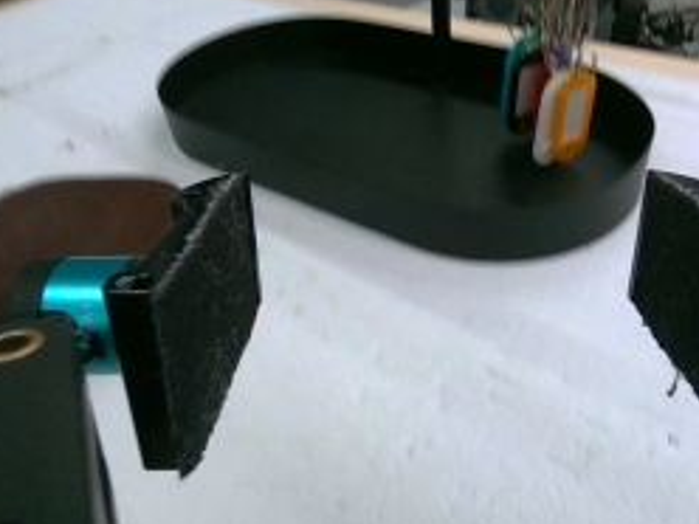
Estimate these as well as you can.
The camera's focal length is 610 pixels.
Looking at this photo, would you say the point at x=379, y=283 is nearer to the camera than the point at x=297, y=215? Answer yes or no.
Yes
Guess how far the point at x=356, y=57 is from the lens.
0.427 m
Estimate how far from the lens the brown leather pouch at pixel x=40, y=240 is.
0.272 m
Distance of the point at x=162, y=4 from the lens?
0.580 m
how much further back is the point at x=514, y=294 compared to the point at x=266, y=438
0.035 m
